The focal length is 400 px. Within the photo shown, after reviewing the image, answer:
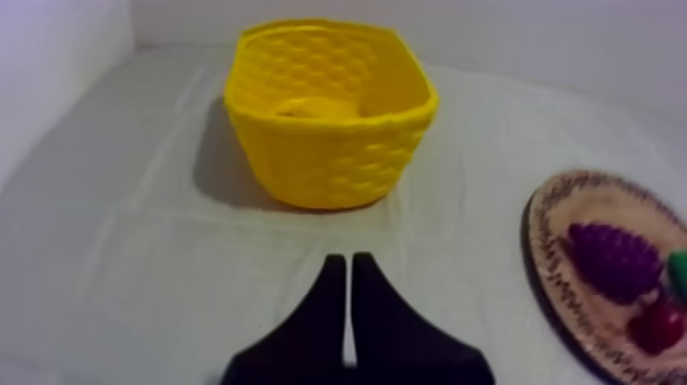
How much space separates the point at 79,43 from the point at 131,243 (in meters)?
0.393

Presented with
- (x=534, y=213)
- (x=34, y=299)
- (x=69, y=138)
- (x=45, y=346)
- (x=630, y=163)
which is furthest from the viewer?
(x=630, y=163)

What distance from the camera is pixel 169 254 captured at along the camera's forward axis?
0.332 meters

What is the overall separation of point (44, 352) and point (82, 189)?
20.3cm

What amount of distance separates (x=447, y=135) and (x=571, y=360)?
33.4 cm

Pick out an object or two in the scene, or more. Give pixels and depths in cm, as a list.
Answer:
- board (573, 256): 35.9 cm
- basket (327, 123): 29.6 cm
- yellow banana (311, 107): 51.2 cm

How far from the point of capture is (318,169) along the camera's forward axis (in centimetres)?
33.3

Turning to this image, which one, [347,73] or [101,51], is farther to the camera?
[101,51]

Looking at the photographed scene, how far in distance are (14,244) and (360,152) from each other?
374 millimetres

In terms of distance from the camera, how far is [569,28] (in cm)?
61.1

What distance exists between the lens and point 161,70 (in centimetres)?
61.1

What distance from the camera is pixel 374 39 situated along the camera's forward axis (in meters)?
0.464

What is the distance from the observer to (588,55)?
64.0 cm

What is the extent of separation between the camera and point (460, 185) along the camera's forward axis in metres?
0.441

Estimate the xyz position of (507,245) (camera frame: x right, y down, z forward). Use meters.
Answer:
(0.168, 0.051, 0.378)

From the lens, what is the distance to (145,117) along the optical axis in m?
0.494

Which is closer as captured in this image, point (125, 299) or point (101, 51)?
point (125, 299)

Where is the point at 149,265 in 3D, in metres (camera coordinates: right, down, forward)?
(-0.172, 0.063, 0.319)
